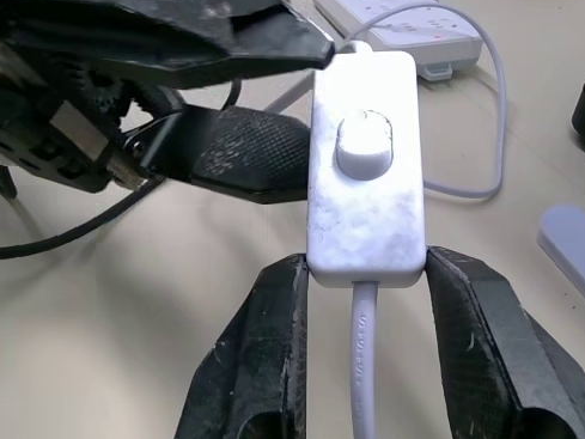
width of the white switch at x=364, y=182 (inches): 1.0
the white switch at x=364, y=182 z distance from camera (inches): 4.1
